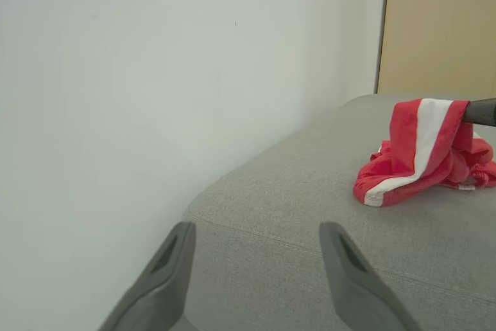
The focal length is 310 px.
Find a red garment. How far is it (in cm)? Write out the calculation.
Position in the image: (431, 154)
Opposite edges: (417, 99), (432, 185)
Apparent size = sqrt((432 - 417)^2 + (185 - 99)^2) = 87 px
Physical size: about 10.5 cm
Distance from the camera = focal length * physical size / apparent size = 310 * 10.5 / 87 = 37.4 cm
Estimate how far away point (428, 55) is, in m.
1.514
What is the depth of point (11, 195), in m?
0.385
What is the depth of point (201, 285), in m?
0.469
